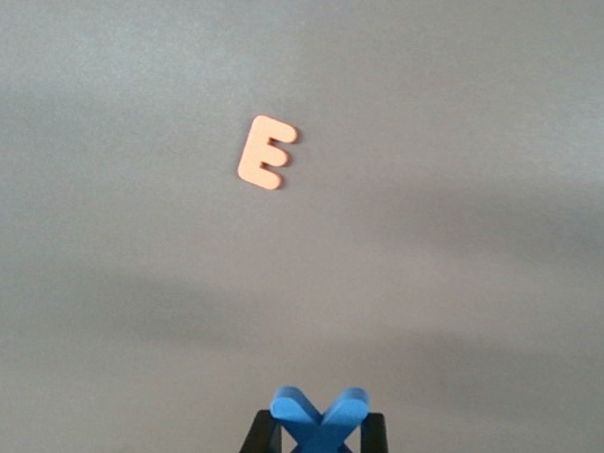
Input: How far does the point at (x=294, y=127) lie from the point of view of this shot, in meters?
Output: 0.244 meters.
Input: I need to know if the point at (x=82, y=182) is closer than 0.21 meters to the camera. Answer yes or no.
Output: No.
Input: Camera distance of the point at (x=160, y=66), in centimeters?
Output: 24.8 centimeters.
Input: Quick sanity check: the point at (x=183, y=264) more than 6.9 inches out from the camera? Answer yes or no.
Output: Yes.
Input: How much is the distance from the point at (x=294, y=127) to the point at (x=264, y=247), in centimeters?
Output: 6.0 centimeters.
